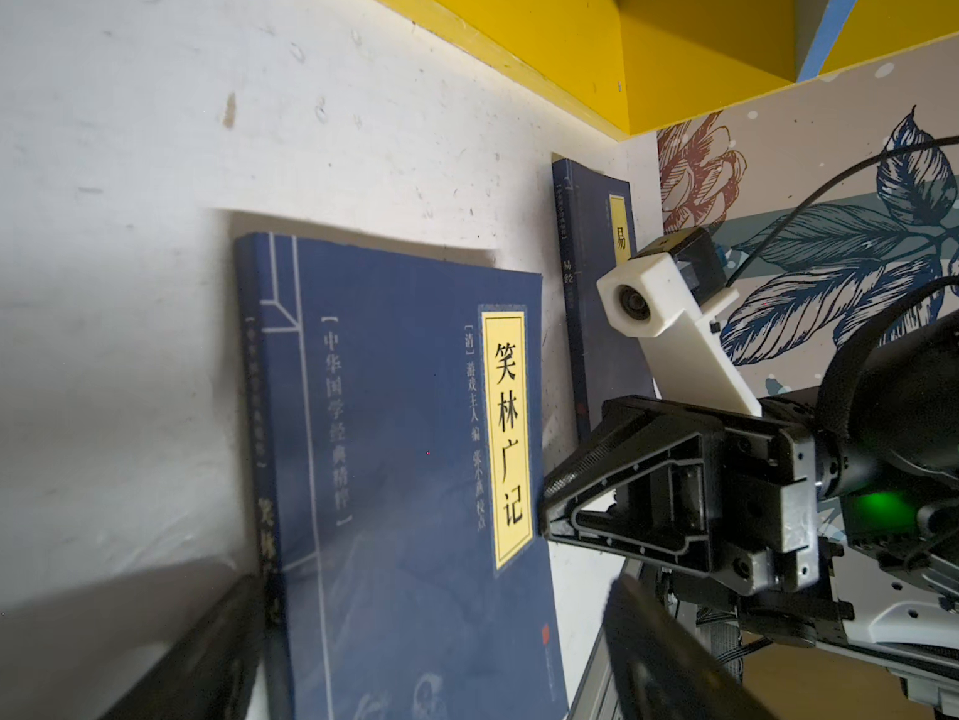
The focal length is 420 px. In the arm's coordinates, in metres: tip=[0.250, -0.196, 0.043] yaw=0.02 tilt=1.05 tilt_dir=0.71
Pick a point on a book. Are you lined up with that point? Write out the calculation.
Book: at (391, 348)
Where the gripper would land if lowered straight down: (355, 574)
Gap right in the picture ≈ 0.008 m
Gap up in the picture ≈ 0.055 m
Picture right, in the arm's axes = (cos(yaw), sin(yaw)) = (cos(0.02), sin(0.02)) = (1.000, 0.020)
Picture up, in the arm's axes = (-sin(yaw), cos(yaw)) = (-0.020, 1.000)
Move = gap right · picture right + gap up · picture up = 0.008 · (1.000, 0.020) + 0.055 · (-0.020, 1.000) = (0.007, 0.055) m
Target = tip + move = (0.250, -0.196) + (0.007, 0.055) = (0.257, -0.141) m
Distance to move = √(0.007² + 0.055²) = 0.055 m
Lined up (within 0.02 m)? 0.055 ≥ 0.02, so no
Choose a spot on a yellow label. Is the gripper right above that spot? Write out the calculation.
Yellow label: at (504, 324)
Where the gripper would land if lowered straight down: (355, 574)
Gap right in the picture ≈ 0.066 m
Gap up in the picture ≈ 0.069 m
Picture right, in the arm's axes = (cos(yaw), sin(yaw)) = (cos(0.02), sin(0.02)) = (1.000, 0.020)
Picture up, in the arm's axes = (-sin(yaw), cos(yaw)) = (-0.020, 1.000)
Move = gap right · picture right + gap up · picture up = 0.066 · (1.000, 0.020) + 0.069 · (-0.020, 1.000) = (0.065, 0.070) m
Target = tip + move = (0.250, -0.196) + (0.065, 0.070) = (0.315, -0.126) m
Distance to move = √(0.065² + 0.070²) = 0.096 m
Lined up (within 0.02 m)? 0.096 ≥ 0.02, so no
